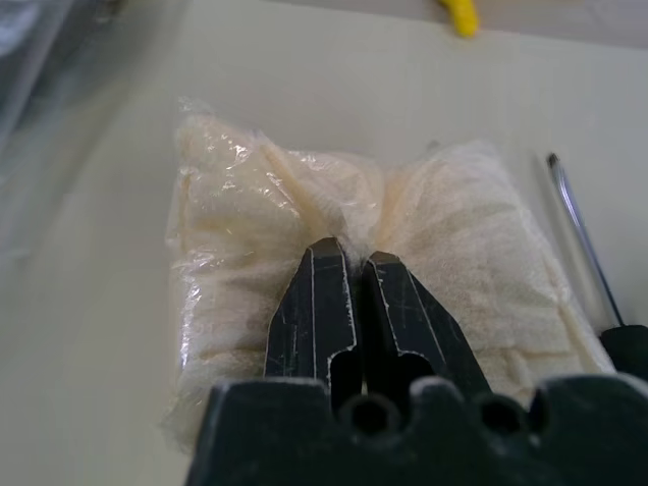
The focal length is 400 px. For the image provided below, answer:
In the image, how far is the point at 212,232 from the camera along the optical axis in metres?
0.109

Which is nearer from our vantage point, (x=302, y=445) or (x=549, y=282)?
(x=302, y=445)

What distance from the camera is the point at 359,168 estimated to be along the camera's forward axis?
0.117 m

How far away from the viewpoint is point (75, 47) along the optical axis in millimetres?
192

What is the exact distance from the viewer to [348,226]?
10.5 centimetres

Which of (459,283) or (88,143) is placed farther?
(88,143)

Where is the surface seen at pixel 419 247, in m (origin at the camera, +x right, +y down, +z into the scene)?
(0.026, 0.001, 0.112)

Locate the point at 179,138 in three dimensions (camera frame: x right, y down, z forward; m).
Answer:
(-0.043, -0.031, 0.119)

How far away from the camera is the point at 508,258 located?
0.353 ft

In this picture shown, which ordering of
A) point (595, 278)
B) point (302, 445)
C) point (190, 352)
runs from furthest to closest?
point (595, 278), point (190, 352), point (302, 445)

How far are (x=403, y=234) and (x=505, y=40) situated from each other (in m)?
0.204

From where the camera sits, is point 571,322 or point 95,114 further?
point 95,114

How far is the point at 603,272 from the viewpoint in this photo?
6.93 inches

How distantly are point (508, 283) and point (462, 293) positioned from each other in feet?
0.041

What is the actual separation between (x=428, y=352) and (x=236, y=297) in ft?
0.173

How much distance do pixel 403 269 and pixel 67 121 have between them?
6.74 inches

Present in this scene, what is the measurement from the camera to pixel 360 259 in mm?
100

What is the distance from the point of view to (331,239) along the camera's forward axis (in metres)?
0.101

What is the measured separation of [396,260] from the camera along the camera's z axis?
0.090 m

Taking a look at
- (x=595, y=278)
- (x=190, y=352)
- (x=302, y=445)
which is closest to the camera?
(x=302, y=445)

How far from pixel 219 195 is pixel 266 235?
0.056ft

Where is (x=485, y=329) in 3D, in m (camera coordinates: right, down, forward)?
(0.038, 0.021, 0.096)

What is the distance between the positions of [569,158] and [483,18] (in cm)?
10.9
